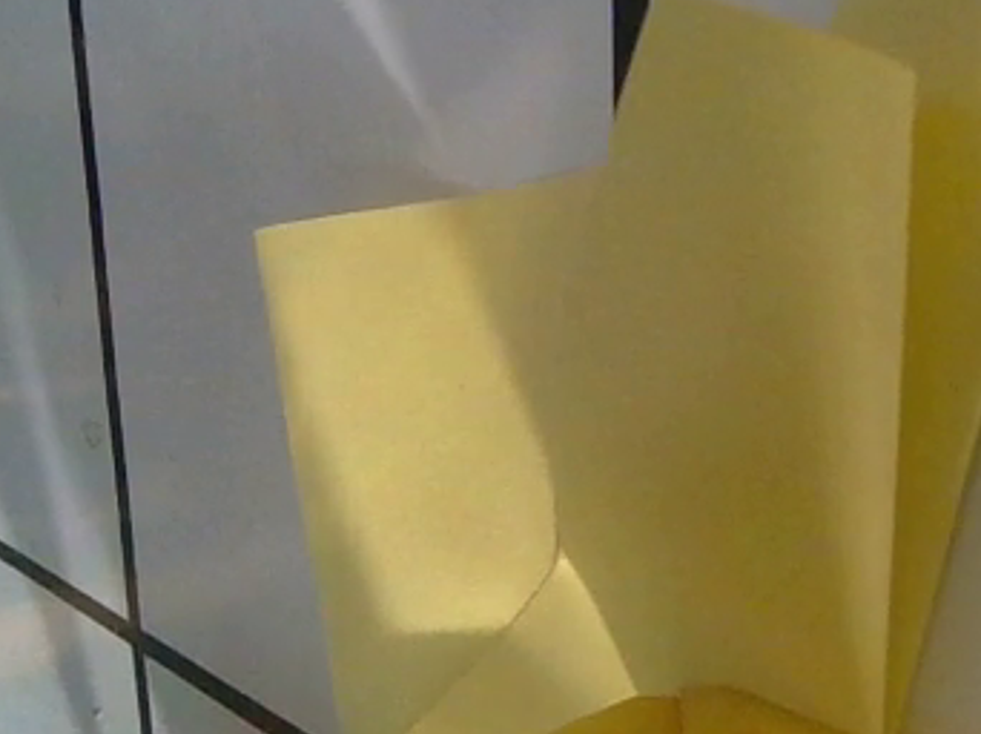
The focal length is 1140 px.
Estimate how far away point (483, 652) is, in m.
0.11
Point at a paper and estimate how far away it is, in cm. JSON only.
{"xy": [632, 420], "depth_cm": 9.1}
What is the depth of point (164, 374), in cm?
14.9
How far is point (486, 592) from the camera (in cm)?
10.9
